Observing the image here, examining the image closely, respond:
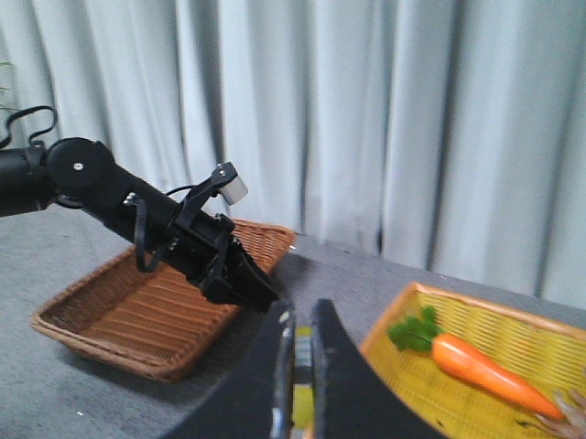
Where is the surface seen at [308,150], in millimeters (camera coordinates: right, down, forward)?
(20, -105, 789)

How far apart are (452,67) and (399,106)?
0.279 feet

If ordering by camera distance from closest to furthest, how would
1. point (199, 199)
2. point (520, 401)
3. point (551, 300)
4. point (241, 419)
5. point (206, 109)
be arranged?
point (241, 419) < point (199, 199) < point (520, 401) < point (551, 300) < point (206, 109)

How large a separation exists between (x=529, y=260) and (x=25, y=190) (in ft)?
2.084

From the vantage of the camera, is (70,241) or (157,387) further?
(70,241)

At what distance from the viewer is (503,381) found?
1.577ft

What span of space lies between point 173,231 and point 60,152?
0.114m

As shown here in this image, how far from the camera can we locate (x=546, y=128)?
56.9 cm

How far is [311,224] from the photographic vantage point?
0.851 meters

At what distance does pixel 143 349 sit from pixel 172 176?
447 mm

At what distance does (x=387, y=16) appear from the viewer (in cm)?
60.9

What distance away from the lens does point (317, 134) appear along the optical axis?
29.89 inches

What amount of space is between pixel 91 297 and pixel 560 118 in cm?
66.8

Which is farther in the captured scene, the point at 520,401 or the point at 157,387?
the point at 157,387

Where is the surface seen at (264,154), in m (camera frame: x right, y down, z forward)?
(-0.059, -0.102, 0.815)

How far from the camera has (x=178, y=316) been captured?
640mm

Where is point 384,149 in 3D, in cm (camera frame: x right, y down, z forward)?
(13.4, -9.3, 68.9)

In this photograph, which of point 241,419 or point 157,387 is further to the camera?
point 157,387

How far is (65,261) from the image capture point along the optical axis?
2.688ft

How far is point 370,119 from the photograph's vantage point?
0.677 metres

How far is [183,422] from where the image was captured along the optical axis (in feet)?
0.215

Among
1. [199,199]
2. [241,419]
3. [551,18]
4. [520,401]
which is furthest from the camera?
[551,18]

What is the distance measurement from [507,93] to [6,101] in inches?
42.58
